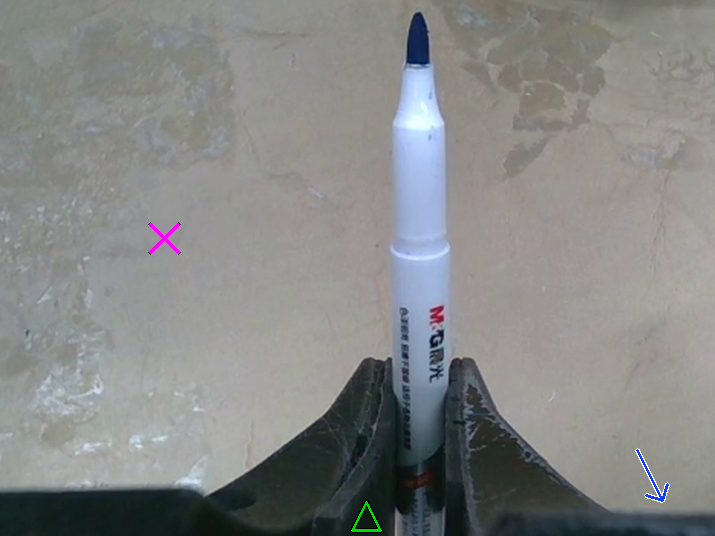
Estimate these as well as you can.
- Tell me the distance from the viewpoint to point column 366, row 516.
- 72 millimetres
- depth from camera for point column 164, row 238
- 344 millimetres
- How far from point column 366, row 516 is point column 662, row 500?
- 336 millimetres
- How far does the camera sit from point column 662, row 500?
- 344 millimetres
